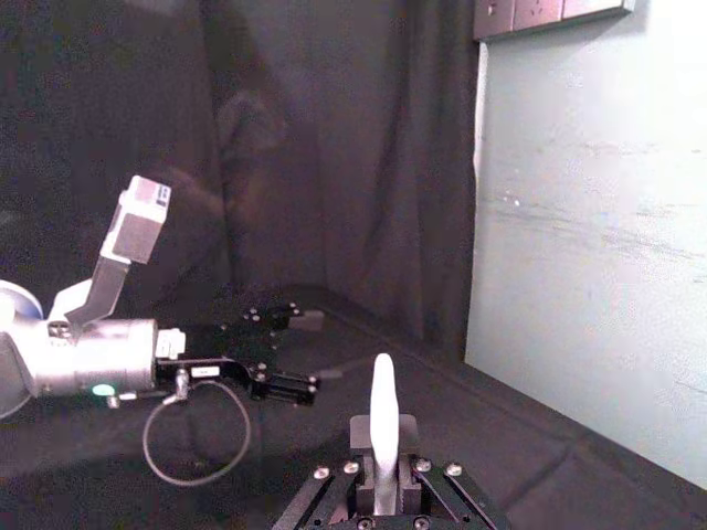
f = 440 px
### Would you say the spot at (685, 449) is behind the spot at (312, 460), depth-wise, from the camera's view? Write 1 for yes and 0 for no.
1

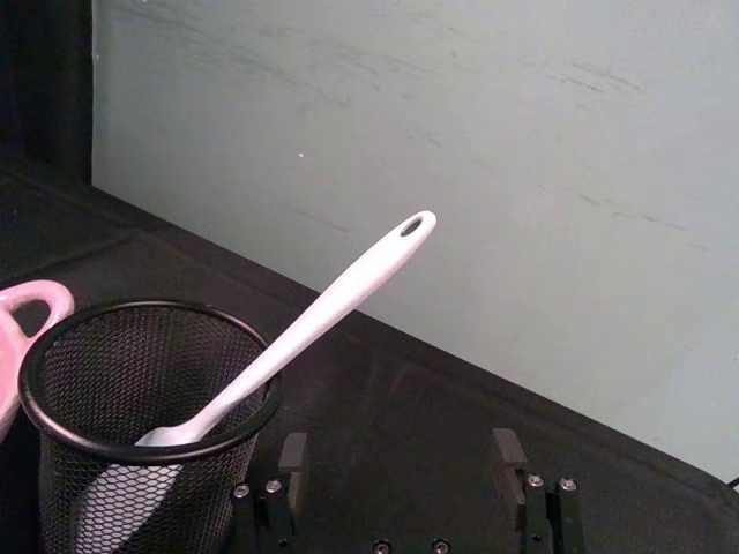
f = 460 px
### Would you say the spot at (544, 21) is behind the spot at (524, 233), depth-wise, from the camera's view? Write 1 for yes and 0 for no.
0

